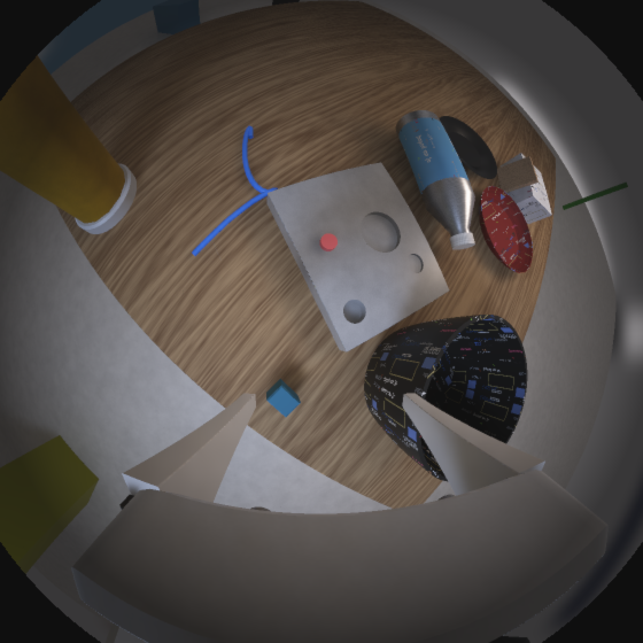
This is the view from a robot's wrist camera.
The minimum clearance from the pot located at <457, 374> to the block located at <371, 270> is 0.4 inches.
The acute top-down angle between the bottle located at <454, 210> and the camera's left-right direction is 80 deg.
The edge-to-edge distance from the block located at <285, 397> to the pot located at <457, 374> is 2.6 inches.
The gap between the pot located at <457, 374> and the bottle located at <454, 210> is 3.6 inches.
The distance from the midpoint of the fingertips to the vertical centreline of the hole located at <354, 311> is 2.9 inches.
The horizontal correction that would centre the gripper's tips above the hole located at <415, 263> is 6.2 inches.
